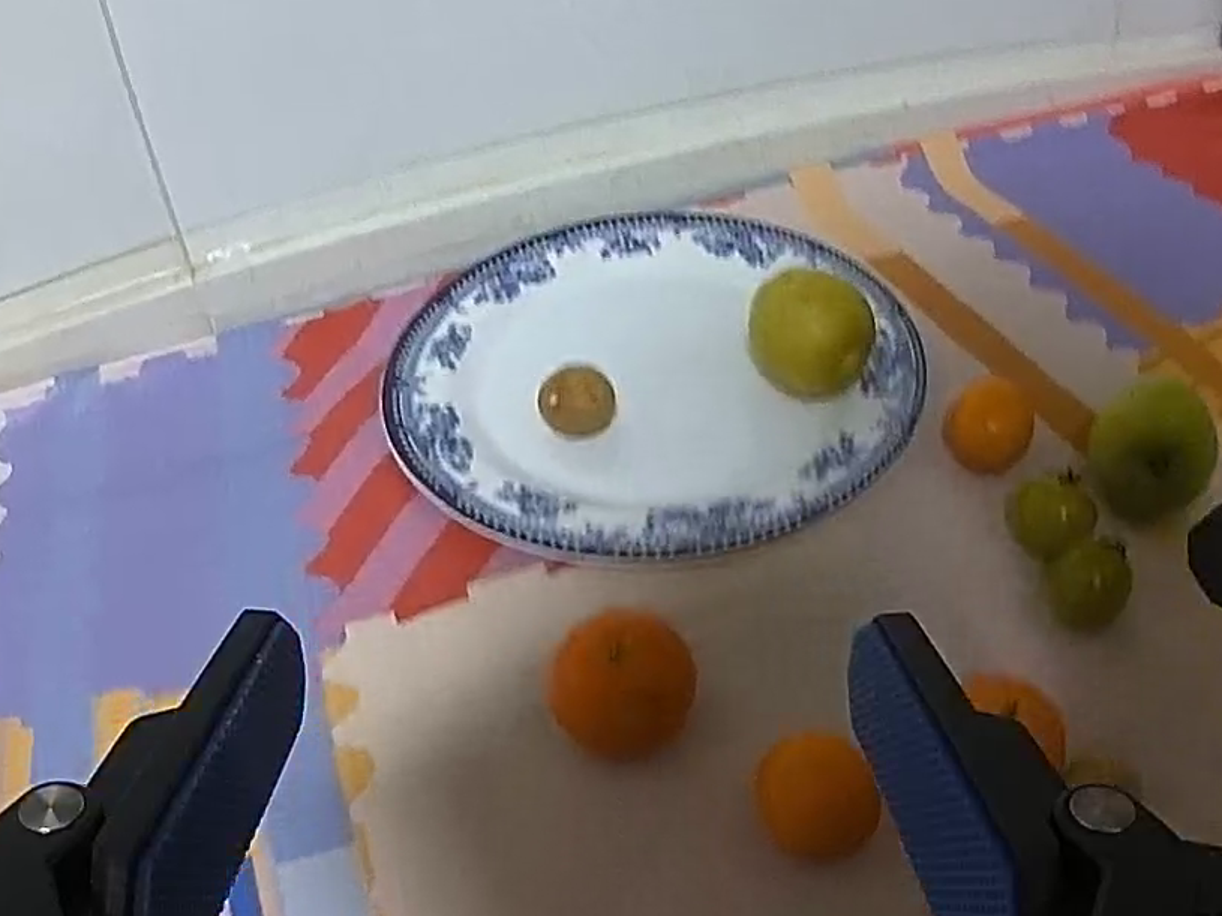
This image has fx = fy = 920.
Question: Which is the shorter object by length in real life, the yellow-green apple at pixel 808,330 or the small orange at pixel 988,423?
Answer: The small orange

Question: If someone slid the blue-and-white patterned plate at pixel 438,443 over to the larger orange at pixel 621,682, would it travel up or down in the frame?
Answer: Down

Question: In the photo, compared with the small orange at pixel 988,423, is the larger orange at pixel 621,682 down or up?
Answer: Down

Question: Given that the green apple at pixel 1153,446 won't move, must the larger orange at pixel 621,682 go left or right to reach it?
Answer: Right

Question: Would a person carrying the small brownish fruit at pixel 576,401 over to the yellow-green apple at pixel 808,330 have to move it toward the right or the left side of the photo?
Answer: Right

